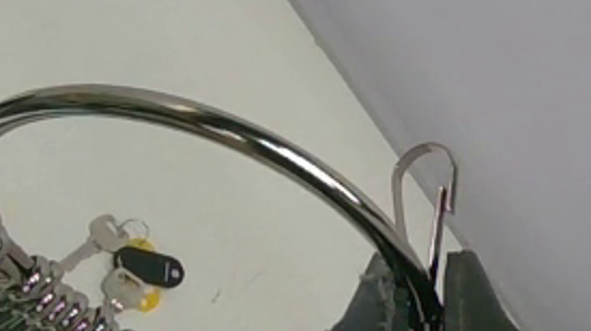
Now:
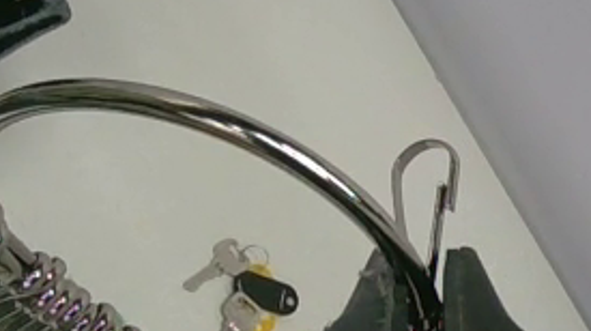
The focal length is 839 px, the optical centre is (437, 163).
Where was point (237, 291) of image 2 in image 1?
[117, 267]
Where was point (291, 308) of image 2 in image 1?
[176, 280]
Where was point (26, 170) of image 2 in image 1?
out of view
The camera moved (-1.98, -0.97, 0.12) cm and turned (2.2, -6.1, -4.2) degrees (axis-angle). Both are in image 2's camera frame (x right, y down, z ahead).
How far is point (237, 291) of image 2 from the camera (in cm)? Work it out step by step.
Match in image 1: (117, 267)
Lens distortion: small
Without the rotation = (117, 267) rotated by (-2.2, 6.1, 4.2) degrees = (207, 276)
Shift in x = 207 - 237 = -30 px
Pixels from centre = 207 - 437 = -230 px
Depth = (focal length · move right - pixels from centre · move ahead) / shift = (839 · (-1.98) - (-230) · 0.12) / (-30) = (-1661.22 - (-27.6)) / (-30) = -1633.62 / (-30) = 54.5 cm
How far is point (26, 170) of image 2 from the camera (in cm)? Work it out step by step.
Match in image 1: out of view, so can't triangulate
Depth by eye ≈ 47.4 cm
